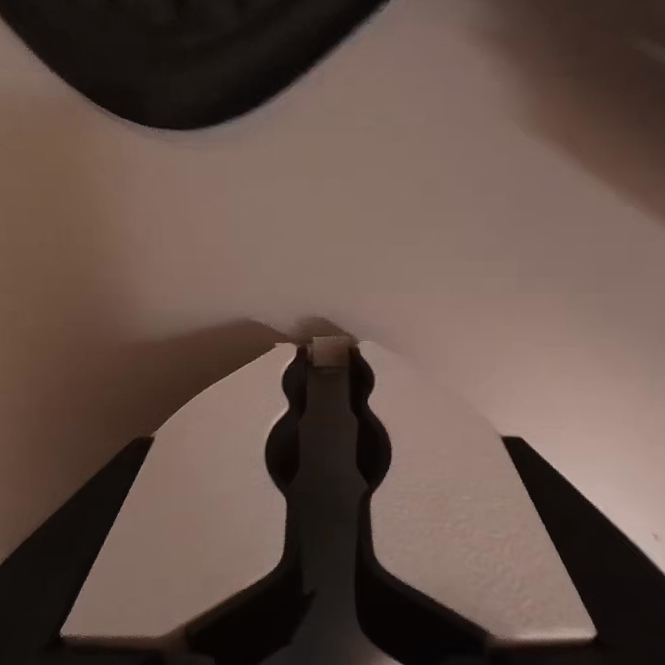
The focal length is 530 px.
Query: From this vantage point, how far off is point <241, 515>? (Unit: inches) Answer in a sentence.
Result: Point <241, 515> sits about 3.0 inches away.
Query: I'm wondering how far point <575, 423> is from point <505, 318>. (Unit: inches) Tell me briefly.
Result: ~1.4 inches
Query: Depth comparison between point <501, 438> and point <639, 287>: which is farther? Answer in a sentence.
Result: Point <639, 287> is the farther one.
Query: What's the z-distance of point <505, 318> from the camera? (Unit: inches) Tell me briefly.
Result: Somewhere near 6.0 inches.
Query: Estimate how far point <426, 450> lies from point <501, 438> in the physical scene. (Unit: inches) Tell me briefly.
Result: Just about 0.6 inches.
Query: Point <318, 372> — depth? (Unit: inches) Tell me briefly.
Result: 5.9 inches or so.
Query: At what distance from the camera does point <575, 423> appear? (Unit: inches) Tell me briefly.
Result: Around 5.9 inches.
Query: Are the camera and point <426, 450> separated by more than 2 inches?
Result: Yep
